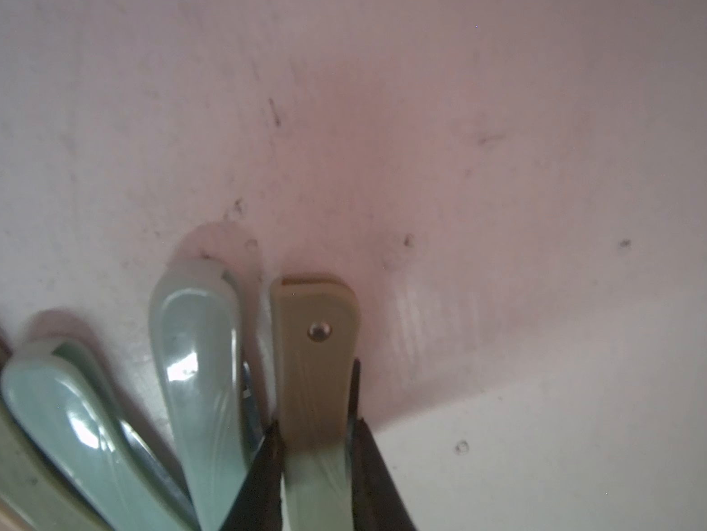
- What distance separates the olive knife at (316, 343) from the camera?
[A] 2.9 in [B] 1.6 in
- A
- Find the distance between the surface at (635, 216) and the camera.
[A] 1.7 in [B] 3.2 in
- B
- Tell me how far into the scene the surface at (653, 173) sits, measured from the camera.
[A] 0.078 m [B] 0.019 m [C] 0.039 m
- A
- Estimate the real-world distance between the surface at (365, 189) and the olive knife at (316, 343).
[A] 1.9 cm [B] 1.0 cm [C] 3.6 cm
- C
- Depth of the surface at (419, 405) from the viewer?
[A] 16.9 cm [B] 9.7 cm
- B
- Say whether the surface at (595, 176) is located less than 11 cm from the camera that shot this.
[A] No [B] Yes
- B
